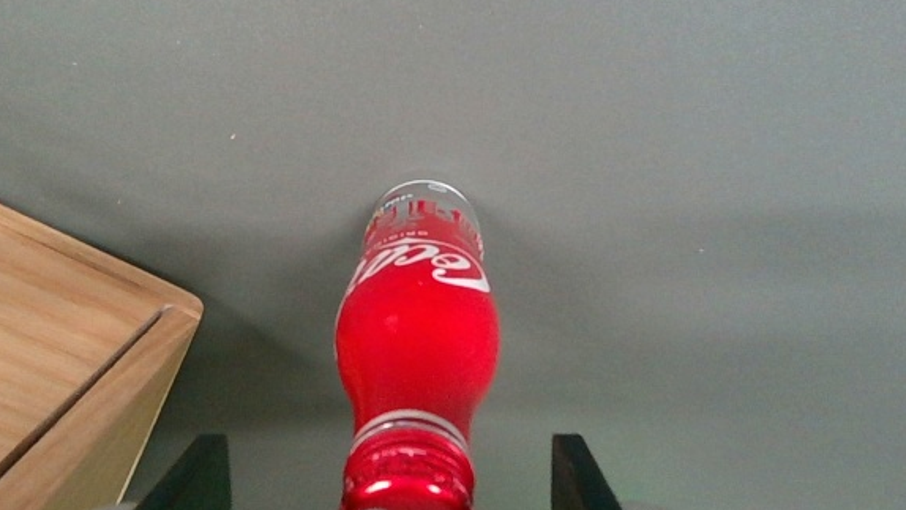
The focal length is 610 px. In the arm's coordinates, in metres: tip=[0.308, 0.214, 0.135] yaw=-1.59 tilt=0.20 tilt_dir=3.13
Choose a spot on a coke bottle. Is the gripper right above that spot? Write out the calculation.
Coke bottle: at (417, 338)
Going straight down, the gripper lands at: (382, 451)
Offset right in the image ≈ 0.010 m
Offset up in the image ≈ 0.023 m
Image right, in the arm's axes = (cos(yaw), sin(yaw)) = (cos(-1.59), sin(-1.59)) = (-0.019, -1.000)
Image up, in the arm's axes = (-sin(yaw), cos(yaw)) = (1.000, -0.019)
Move = offset right * image right + offset up * image up = 0.010 * (-0.019, -1.000) + 0.023 * (1.000, -0.019) = (0.023, -0.010) m
New position = tip + move = (0.308, 0.214) + (0.023, -0.010) = (0.331, 0.204) m
Length of the move = sqrt(0.023^2 + (-0.010)^2) = 0.025 m
Lined up (within 0.02 m)? 0.025 >= 0.02, so no
